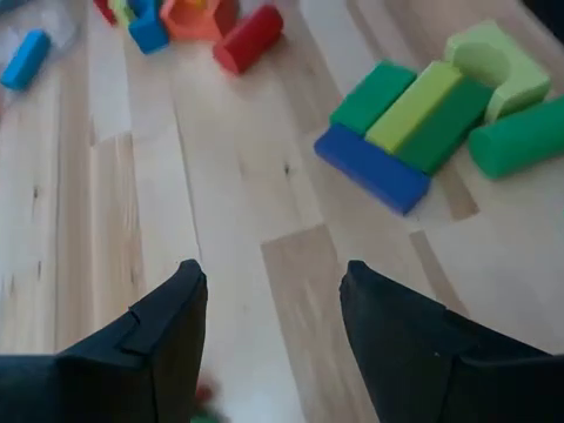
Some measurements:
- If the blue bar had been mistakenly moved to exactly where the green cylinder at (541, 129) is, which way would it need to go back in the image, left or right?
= left
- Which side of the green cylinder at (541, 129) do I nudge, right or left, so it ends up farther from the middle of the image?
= left
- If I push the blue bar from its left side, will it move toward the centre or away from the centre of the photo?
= away from the centre
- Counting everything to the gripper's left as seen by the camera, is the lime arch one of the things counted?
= no
